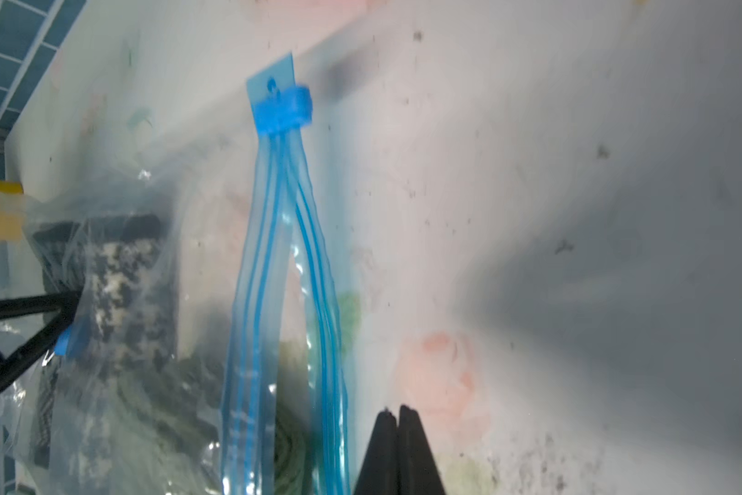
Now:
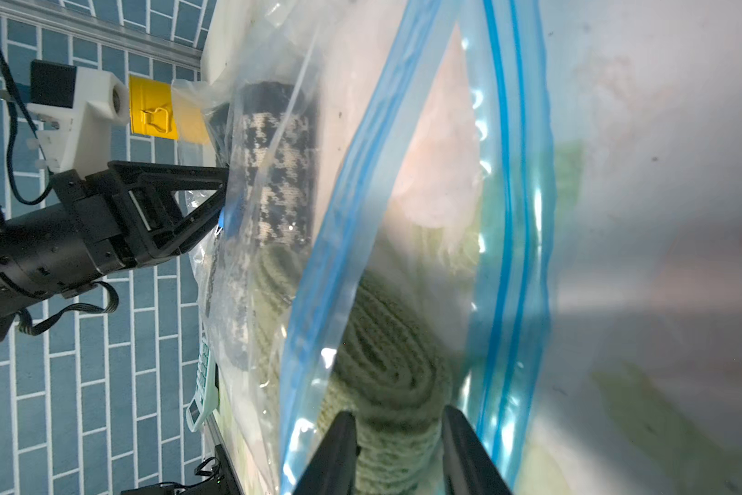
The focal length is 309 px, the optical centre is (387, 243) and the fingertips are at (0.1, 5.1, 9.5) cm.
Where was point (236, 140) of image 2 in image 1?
[81, 266]
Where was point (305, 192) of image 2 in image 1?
[166, 306]
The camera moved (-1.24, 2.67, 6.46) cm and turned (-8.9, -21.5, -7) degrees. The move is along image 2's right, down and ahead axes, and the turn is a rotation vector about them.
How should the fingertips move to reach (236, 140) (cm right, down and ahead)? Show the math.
Same point in image 1: (81, 266)
Lens distortion: small, but non-square pixels can throw off triangulation
Depth ≈ 23.8 cm
Right of the camera ≈ -11.7 cm
Down from the camera ≈ -7.4 cm
Offset = (right, down, depth) - fingertips = (-11.7, -7.4, 23.8) - (0.1, 5.1, 9.5) = (-11.8, -12.5, 14.3) cm
If I closed now, would that point be between the fingertips? no
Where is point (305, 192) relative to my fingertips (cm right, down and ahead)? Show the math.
Same point in image 1: (166, 306)
Lens distortion: small, but non-square pixels can throw off triangulation
Depth ≈ 20.9 cm
Right of the camera ≈ -5.5 cm
Down from the camera ≈ -3.2 cm
Offset = (right, down, depth) - fingertips = (-5.5, -3.2, 20.9) - (0.1, 5.1, 9.5) = (-5.6, -8.3, 11.4) cm
If I closed now, would that point be between the fingertips? no
